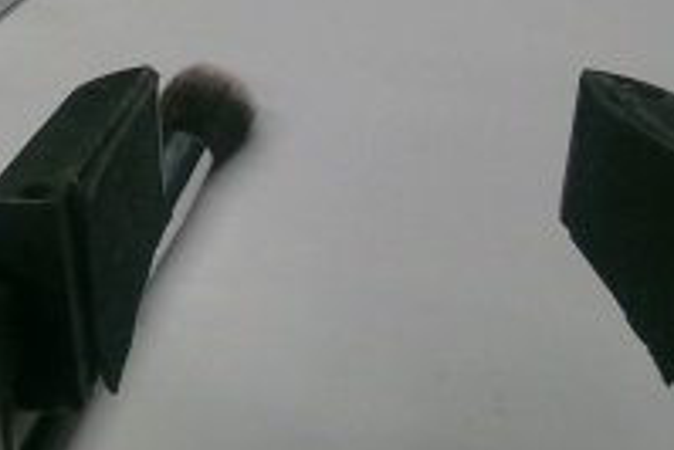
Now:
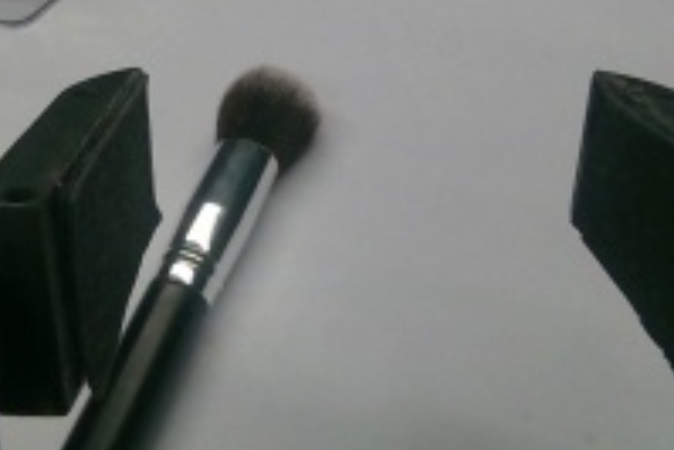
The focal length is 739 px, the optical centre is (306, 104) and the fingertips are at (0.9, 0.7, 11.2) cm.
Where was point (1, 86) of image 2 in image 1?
out of view
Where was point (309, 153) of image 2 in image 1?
[245, 147]
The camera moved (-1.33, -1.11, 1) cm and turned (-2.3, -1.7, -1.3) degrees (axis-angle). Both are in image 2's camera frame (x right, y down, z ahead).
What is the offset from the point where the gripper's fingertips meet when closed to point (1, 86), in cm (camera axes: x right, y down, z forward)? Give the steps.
Same point in image 1: out of view, so can't triangulate
Depth ~ 28.5 cm
Right of the camera = (x - centre x) * depth / focal length = (1 - 306) * 28.5 / 739 = -11.8 cm
Down from the camera = (y - centre y) * depth / focal length = (86 - 104) * 28.5 / 739 = -0.7 cm
From the fingertips = (right, down, depth) - fingertips = (-11.8, -0.7, 28.5) - (0.9, 0.7, 11.2) = (-12.7, -1.4, 17.3) cm
Would closing now pinch that exact spot? no
